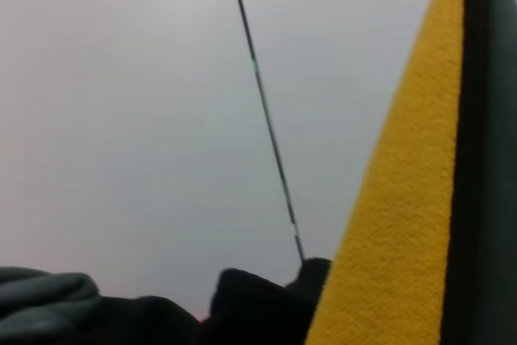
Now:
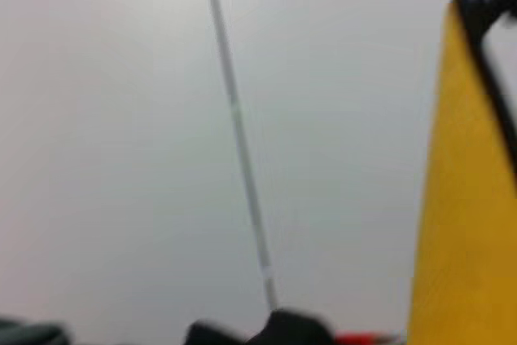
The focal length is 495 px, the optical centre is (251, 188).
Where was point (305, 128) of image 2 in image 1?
[337, 67]
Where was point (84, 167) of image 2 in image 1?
[104, 115]
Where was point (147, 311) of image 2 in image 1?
[175, 261]
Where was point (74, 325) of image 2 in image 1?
[102, 276]
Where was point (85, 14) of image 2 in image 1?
out of view
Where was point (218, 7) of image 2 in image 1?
out of view
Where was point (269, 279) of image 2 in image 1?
[300, 228]
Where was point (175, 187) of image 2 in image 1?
[199, 135]
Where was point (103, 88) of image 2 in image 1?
[121, 31]
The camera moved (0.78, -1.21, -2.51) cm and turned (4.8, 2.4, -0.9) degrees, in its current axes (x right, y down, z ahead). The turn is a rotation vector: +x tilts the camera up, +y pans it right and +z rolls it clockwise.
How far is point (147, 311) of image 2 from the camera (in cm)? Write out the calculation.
In image 1: (175, 261)
Lens distortion: small
Without the rotation = (175, 261) rotated by (-4.8, -2.4, 0.9) degrees = (151, 303)
Parallax in y = 303 - 311 = -8 px, too small to triangulate
Depth by eye: about 50.5 cm
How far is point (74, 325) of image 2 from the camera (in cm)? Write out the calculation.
In image 1: (102, 276)
Lens distortion: small
Without the rotation = (102, 276) rotated by (-4.8, -2.4, 0.9) degrees = (74, 318)
Parallax in y = 318 - 325 = -7 px, too small to triangulate
Depth by eye: about 51.2 cm
